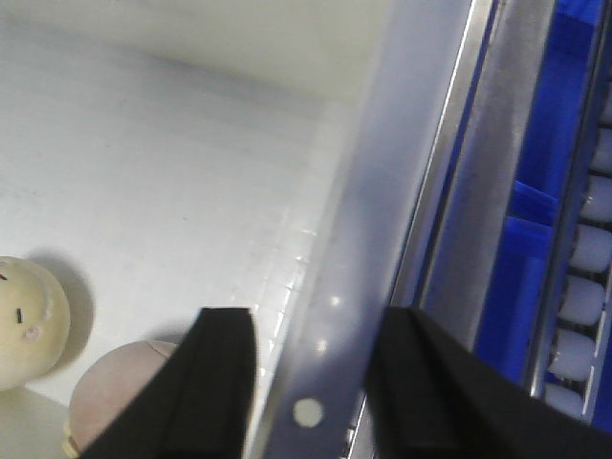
**Estimate the camera's range to pixel x=419, y=177. In inches, please. Reply in plain English.**
Measured from the camera, pixel x=419, y=177 is 3.6 in away.

**How much farther off is the cream toy at x=29, y=320 than pixel x=229, y=404 (inches)? Reply in plain English.**
The extra depth of the cream toy at x=29, y=320 over pixel x=229, y=404 is 7.4 in.

**Determine whether pixel x=95, y=26 is positioned at a distance of less than 5 in from the camera. Return a boolean.**
False

**Quick one: depth of pixel x=491, y=76 (inches)? Reply in plain English.**
Pixel x=491, y=76 has a depth from the camera of 12.2 in.

**Distance between pixel x=313, y=150 and the cream toy at x=29, y=320 please
In inches, please. Reply in plain English.**
Between pixel x=313, y=150 and the cream toy at x=29, y=320, the distance is 7.7 in.

**Distance of pixel x=380, y=310 from the lens (inches)? Reply in plain English.**
Looking through the camera, pixel x=380, y=310 is about 3.6 in away.

**What's the straight distance from pixel x=419, y=177 over to pixel x=229, y=404 (inches)? Reply in plain English.**
The vector from pixel x=419, y=177 to pixel x=229, y=404 has a length of 2.1 in.

